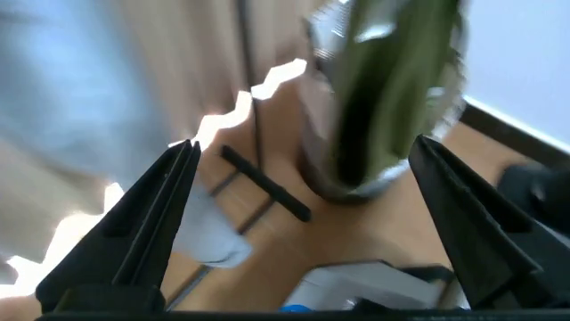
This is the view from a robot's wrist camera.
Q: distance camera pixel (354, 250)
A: About 85.9 centimetres
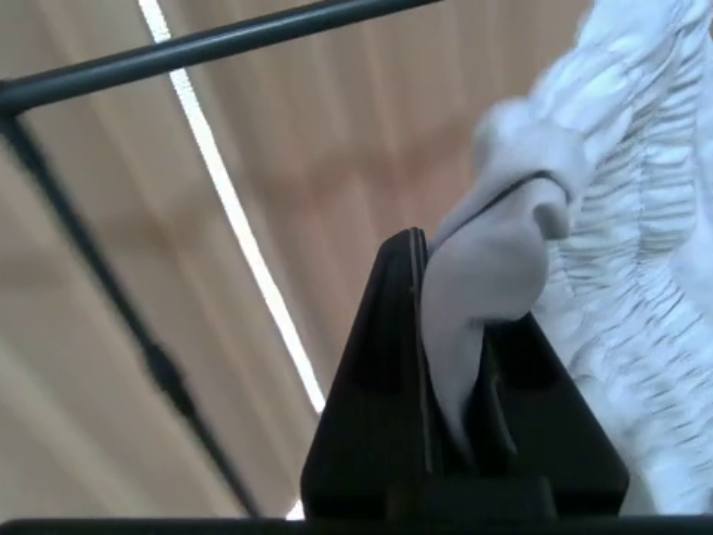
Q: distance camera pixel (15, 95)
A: About 38.8 centimetres
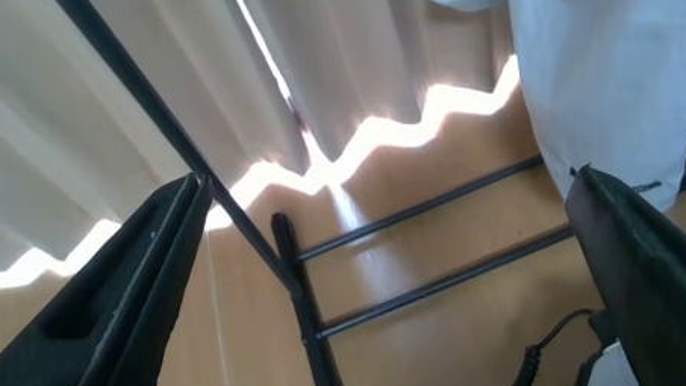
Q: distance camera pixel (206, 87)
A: About 84.3 centimetres
